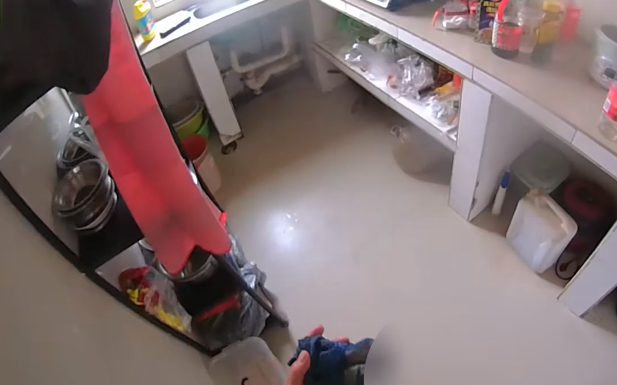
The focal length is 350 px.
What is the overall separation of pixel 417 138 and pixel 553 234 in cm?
82.5

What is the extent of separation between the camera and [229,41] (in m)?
1.987

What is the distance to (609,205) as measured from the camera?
101.0 centimetres

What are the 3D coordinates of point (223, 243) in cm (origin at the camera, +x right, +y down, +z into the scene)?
(-22.2, 13.1, 88.4)

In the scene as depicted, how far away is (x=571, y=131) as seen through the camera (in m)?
0.751

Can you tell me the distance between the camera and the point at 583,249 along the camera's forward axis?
48.95 inches

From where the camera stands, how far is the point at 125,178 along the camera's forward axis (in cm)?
66.7

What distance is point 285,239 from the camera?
1.750 meters

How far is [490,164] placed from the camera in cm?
123.1

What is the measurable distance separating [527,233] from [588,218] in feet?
1.048

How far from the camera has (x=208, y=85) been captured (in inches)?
75.10

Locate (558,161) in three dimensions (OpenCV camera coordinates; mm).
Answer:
(1054, -112, 1223)

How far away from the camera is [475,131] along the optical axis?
1.147m

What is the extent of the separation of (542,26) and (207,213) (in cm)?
114.2

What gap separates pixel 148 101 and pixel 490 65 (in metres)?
1.029

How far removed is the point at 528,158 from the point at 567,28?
2.153ft

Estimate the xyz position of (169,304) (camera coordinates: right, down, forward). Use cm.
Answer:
(-43.3, 33.6, 96.6)

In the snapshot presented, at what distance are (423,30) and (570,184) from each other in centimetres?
90.9
